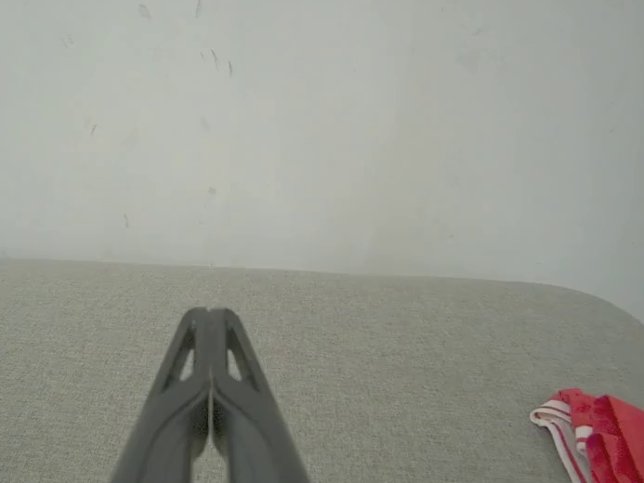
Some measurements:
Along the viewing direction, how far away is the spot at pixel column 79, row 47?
Estimated at 0.491 m.
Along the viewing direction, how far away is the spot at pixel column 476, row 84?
Estimated at 0.548 m.
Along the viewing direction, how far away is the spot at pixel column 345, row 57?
Estimated at 0.524 m.
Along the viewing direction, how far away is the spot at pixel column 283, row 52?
Estimated at 0.515 m.
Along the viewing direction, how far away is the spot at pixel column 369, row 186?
Estimated at 0.595 m.
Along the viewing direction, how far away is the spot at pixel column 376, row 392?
Estimated at 0.325 m.
